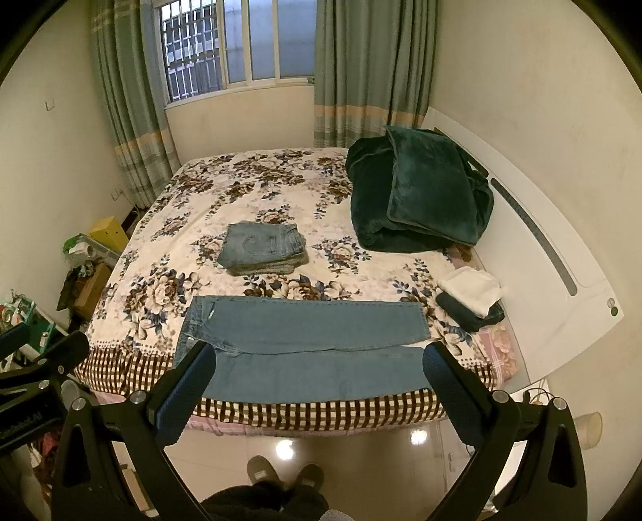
Prompt: Quick check: how far is the spot at pixel (x=208, y=181) from the spot at pixel (x=371, y=316), in centimeters? Leave out the unit.
Response: 127.5

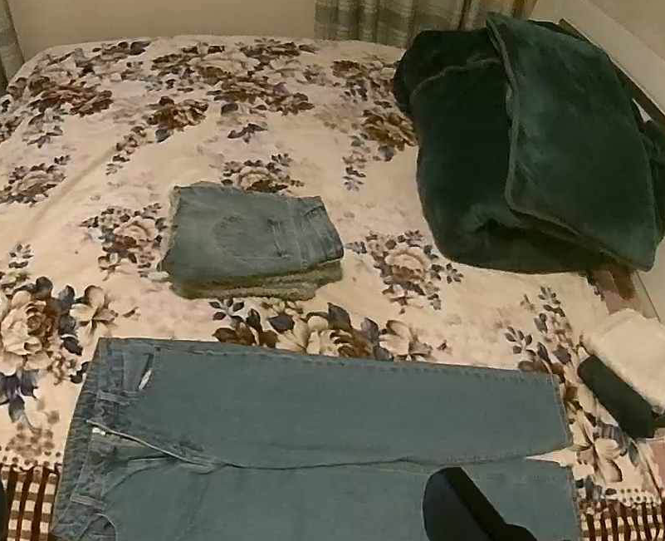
Prompt: Quick check: how far is the spot at pixel (x=51, y=123) from the spot at pixel (x=523, y=84), in centimeters? Leave out the unit.
Response: 121.8

